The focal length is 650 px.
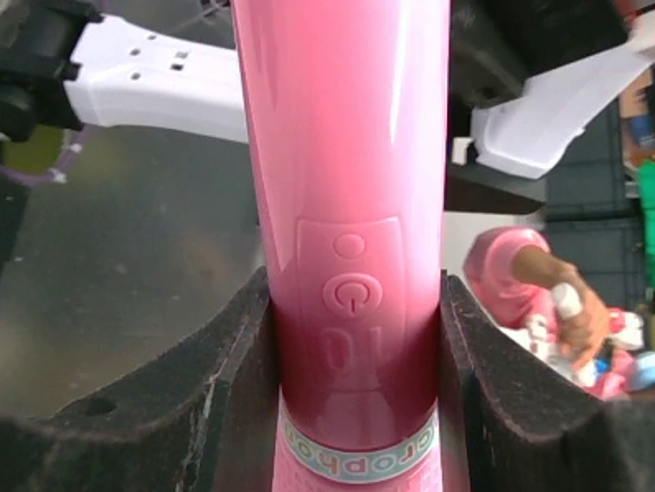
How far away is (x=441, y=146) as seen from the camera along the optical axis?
0.10 meters

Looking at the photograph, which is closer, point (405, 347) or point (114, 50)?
point (405, 347)

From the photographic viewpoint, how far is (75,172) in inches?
24.55

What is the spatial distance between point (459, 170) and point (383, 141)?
316 mm

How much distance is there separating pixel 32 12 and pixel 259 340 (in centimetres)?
41.8

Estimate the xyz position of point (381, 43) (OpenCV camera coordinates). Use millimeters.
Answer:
(7, -27, 85)

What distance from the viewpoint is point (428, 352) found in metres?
0.12

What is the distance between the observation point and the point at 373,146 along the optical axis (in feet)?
0.30

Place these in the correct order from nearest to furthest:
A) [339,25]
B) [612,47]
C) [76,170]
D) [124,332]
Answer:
1. [339,25]
2. [612,47]
3. [76,170]
4. [124,332]

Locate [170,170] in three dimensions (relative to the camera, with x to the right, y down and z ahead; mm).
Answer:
(-174, -85, 739)

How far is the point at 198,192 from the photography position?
2.567 feet

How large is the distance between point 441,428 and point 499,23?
0.20 metres

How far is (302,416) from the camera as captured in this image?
0.07 m

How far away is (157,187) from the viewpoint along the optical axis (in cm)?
72.0

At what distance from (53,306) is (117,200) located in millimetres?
124

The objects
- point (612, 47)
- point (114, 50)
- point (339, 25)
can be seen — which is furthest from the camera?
point (114, 50)

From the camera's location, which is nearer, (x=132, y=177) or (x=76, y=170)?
(x=76, y=170)

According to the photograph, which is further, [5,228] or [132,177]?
[132,177]

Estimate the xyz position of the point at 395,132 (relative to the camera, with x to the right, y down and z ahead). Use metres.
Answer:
(0.010, -0.016, 0.092)

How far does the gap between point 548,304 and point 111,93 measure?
82.2 centimetres

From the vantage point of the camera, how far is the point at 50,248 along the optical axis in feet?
1.96

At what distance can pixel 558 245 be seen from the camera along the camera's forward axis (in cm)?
213.0

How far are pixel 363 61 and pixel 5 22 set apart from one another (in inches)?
17.03
